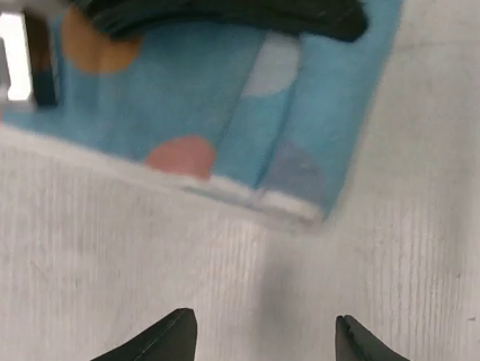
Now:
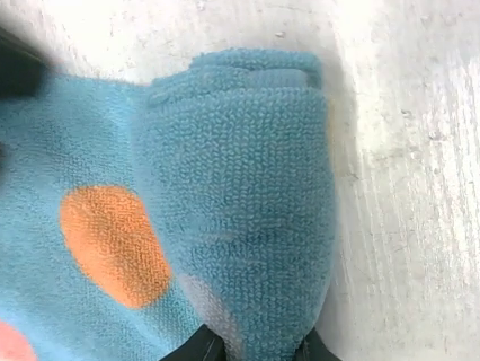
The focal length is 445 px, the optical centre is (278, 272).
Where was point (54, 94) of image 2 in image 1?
out of view
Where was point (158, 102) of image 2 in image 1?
out of view
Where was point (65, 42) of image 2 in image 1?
out of view
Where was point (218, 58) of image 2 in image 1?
out of view
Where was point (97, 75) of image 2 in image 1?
out of view
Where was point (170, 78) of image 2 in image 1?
out of view
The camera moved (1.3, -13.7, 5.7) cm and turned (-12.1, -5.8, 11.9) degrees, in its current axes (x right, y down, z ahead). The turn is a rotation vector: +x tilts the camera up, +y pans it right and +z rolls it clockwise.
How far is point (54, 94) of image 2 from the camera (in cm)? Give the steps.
Same point in image 1: out of view, so can't triangulate
Depth by eye: about 15.2 cm
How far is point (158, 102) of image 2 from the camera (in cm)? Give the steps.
Same point in image 1: out of view, so can't triangulate
Depth by eye: about 13.7 cm
